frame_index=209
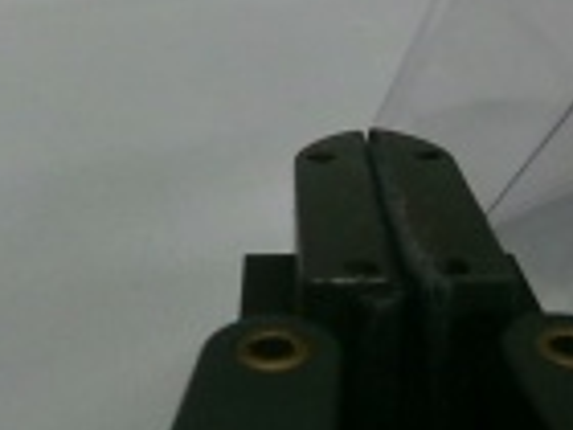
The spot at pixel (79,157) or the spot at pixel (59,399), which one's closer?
The spot at pixel (59,399).

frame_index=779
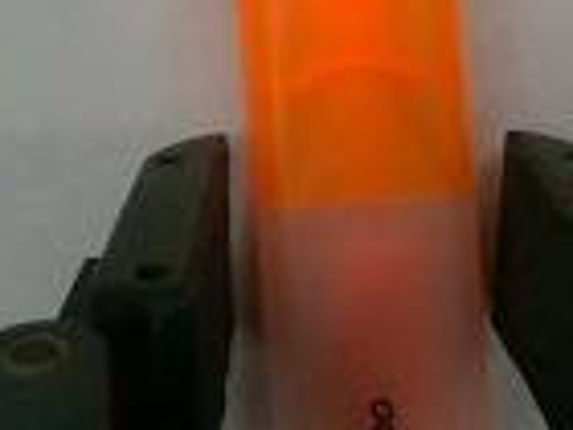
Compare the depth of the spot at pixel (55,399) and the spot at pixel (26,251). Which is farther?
The spot at pixel (26,251).

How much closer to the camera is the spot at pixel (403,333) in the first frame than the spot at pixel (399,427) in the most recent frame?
2.5 centimetres.

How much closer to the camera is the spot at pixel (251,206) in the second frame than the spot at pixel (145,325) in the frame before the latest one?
5.1 centimetres.

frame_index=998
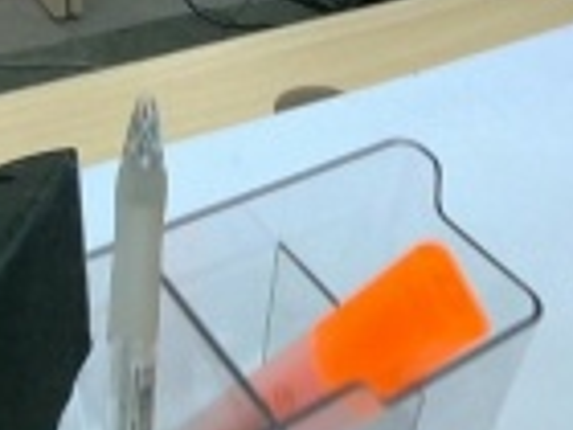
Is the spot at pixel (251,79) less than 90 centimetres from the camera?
Yes.

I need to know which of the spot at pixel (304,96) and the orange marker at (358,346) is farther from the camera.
The spot at pixel (304,96).

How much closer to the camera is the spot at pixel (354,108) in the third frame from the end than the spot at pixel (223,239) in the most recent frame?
4.4 centimetres.

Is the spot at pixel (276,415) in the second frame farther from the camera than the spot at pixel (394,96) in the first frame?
No.

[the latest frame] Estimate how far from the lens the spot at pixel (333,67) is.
51.0 centimetres.

